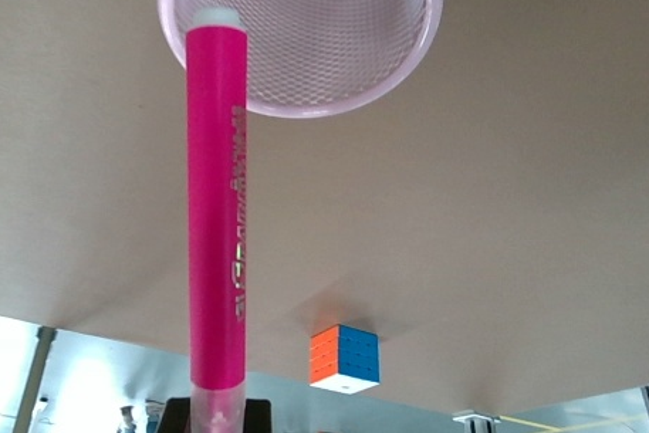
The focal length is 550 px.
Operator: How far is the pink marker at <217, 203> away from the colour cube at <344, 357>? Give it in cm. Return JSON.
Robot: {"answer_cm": 55.1}
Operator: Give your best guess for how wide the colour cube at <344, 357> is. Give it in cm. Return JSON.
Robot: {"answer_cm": 8.4}
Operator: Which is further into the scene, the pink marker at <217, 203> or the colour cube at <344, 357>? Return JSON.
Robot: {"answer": "colour cube"}
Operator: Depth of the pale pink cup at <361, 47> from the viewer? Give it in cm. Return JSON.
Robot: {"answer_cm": 22.3}
